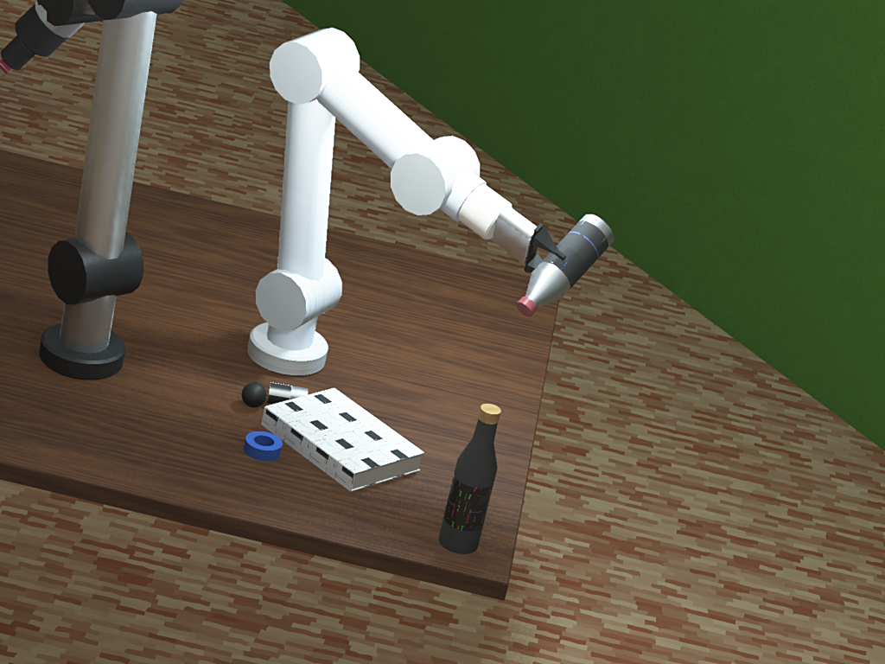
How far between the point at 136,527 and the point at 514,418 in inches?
51.94

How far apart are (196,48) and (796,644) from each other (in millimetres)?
3137

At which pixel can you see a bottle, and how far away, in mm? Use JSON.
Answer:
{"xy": [471, 487], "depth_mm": 3642}

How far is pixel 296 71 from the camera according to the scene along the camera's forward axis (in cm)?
387.7

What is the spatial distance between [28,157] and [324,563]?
1.111 metres

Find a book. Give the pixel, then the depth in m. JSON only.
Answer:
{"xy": [342, 439], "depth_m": 3.856}

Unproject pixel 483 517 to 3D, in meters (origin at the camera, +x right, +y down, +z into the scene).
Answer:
(0.060, 0.272, 3.682)

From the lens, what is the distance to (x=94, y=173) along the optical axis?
149.53 inches

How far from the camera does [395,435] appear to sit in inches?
153.64

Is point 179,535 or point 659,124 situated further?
point 659,124

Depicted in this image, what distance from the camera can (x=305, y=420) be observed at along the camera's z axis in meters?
3.885

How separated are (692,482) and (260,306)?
6.582 feet

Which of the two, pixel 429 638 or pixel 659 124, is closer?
pixel 429 638

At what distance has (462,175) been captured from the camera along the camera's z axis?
12.545 ft

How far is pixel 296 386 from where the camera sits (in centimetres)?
397.5

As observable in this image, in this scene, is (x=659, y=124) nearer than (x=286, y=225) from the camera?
No

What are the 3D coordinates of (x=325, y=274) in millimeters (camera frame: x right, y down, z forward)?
(-190, -93, 4059)

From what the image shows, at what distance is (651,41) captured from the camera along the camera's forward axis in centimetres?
668.7

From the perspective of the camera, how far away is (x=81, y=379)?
392.1 cm
